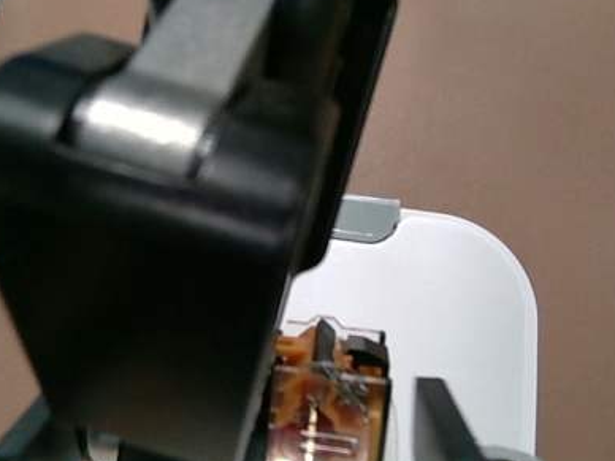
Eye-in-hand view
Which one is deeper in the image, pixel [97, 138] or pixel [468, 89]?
pixel [468, 89]
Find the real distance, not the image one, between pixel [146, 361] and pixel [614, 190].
53.4 cm
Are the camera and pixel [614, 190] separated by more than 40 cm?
yes
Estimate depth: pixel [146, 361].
8.6 cm
